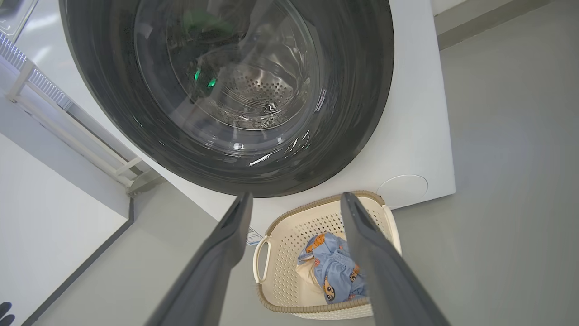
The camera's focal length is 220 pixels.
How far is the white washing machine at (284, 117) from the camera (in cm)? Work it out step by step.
Physical span ≈ 61.8 cm
Edge pixels: (92, 117), (447, 117)
Span in pixels = 447 − 92 = 355 px
Depth = focal length × physical span / span in pixels = 220 × 61.8 / 355 = 38.3 cm
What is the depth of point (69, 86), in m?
0.361
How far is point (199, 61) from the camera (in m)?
0.378
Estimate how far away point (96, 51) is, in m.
0.309
